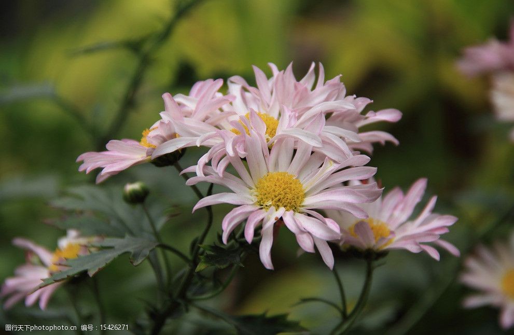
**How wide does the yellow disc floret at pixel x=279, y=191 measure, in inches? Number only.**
0.6

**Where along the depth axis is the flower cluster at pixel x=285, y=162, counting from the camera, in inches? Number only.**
9.3

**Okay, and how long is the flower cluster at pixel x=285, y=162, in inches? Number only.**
4.7

